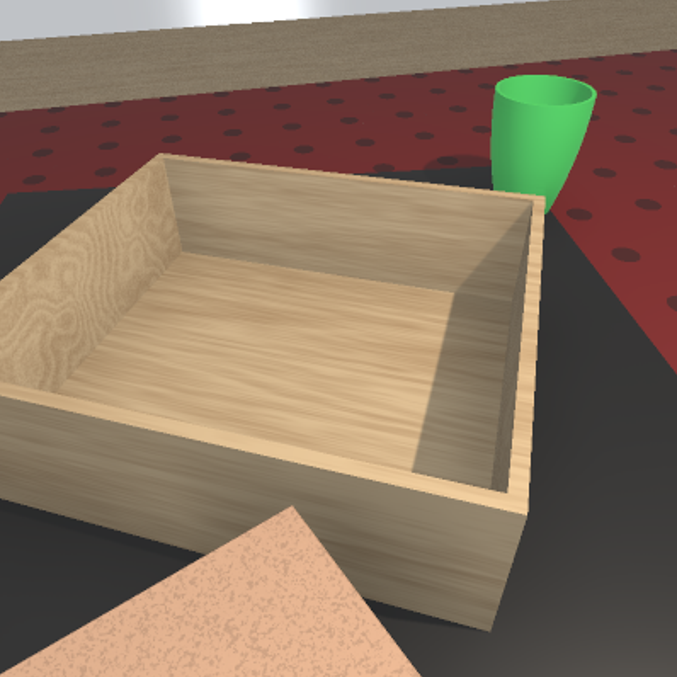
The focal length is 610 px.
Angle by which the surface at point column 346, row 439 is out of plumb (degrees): 90°
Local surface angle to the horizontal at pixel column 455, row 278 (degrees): 90°
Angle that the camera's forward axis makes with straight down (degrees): 50°
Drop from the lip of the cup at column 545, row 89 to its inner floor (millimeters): 72 mm
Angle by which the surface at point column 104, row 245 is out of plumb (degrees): 0°
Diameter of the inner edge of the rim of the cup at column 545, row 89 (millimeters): 55 mm
